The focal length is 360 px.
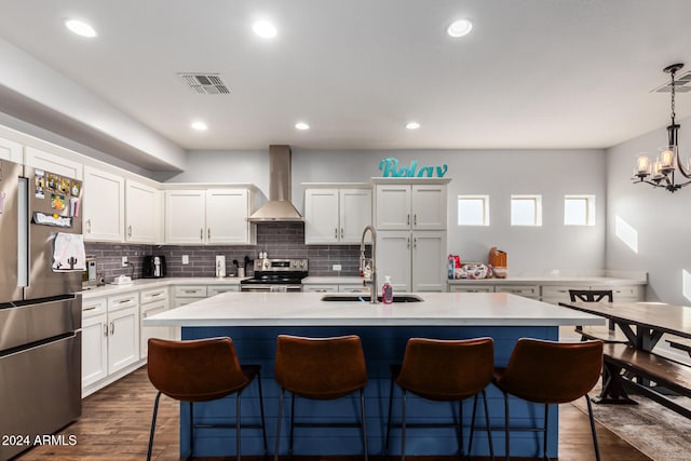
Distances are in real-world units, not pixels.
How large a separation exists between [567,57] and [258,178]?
3976 mm

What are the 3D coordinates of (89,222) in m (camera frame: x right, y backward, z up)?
(-2.50, -3.50, 0.07)

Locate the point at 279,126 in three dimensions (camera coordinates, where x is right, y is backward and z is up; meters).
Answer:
(-0.80, -4.32, 1.24)

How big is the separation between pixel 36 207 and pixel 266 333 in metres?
1.80

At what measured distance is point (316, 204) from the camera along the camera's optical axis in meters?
4.99

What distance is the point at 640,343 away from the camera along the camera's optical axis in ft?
10.0

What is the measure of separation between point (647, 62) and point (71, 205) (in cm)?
457

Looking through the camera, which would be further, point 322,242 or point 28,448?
point 322,242

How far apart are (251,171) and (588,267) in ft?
17.0

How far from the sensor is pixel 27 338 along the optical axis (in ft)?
7.67

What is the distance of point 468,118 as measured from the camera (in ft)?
13.3

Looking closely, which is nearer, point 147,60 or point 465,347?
point 465,347

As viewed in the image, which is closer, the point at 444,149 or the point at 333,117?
the point at 333,117

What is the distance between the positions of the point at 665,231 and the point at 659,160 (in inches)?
76.5

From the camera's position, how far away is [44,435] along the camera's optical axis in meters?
2.46

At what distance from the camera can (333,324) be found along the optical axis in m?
1.98

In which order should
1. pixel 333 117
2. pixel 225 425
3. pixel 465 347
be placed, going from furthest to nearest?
1. pixel 333 117
2. pixel 225 425
3. pixel 465 347

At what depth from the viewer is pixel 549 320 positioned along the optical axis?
1969mm

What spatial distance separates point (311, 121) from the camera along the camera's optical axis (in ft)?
13.6

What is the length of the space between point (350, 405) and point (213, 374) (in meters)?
0.92

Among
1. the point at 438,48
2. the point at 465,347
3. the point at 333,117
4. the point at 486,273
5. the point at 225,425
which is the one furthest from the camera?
the point at 486,273

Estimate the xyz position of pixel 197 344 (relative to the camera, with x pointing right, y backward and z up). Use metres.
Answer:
(-0.71, -1.73, -0.55)

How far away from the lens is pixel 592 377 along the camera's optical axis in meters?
1.81
